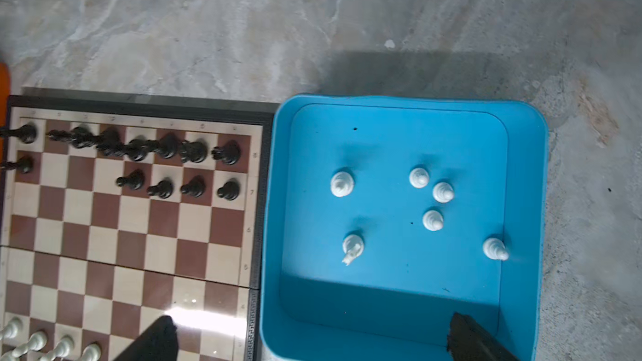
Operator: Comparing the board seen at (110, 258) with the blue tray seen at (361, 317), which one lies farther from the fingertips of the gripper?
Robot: board
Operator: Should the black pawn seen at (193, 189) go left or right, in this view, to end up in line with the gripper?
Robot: right
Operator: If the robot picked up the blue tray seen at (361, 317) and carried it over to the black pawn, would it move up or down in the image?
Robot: up
